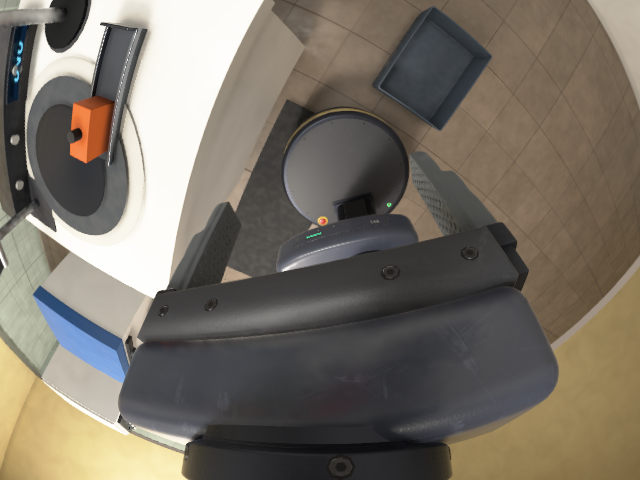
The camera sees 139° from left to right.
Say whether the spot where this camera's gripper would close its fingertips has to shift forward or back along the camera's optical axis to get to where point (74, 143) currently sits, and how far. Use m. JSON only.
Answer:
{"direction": "forward", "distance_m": 0.140}

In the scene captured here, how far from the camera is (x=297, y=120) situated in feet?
4.01

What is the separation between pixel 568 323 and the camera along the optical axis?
92.56 inches

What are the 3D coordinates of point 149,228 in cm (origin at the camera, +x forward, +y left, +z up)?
(49.7, 37.4, 2.5)

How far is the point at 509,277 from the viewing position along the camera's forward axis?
49 mm

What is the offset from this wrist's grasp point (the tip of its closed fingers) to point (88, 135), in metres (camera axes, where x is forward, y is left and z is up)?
(0.137, 0.378, 0.141)

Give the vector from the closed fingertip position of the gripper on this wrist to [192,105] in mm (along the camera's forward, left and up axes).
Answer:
(200, 204, 187)

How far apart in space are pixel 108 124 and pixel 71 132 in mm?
78

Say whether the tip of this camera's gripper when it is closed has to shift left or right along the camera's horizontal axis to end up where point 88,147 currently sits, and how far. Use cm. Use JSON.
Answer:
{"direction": "left", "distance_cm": 38.9}

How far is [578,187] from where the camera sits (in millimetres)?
1295

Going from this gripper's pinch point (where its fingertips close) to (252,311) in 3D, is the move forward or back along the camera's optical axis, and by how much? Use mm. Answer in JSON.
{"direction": "back", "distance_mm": 89}

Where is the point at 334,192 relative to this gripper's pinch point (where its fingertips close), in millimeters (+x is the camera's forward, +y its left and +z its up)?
(1024, -66, 185)

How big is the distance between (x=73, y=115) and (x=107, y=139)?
0.294 feet

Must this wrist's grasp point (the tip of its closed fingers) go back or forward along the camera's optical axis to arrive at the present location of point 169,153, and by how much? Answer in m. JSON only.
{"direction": "forward", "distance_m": 0.247}

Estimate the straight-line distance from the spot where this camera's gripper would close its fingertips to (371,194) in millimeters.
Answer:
1061

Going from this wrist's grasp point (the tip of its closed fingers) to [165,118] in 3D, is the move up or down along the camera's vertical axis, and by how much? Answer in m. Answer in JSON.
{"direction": "up", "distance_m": 0.177}

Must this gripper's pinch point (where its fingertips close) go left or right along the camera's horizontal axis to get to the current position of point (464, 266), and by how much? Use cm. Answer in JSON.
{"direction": "right", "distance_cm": 3.5}

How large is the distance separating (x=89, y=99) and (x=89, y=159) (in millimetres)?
107

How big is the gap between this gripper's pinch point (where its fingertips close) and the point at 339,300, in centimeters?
10.3

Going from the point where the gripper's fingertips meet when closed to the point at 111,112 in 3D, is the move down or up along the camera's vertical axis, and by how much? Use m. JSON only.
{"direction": "up", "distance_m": 0.193}
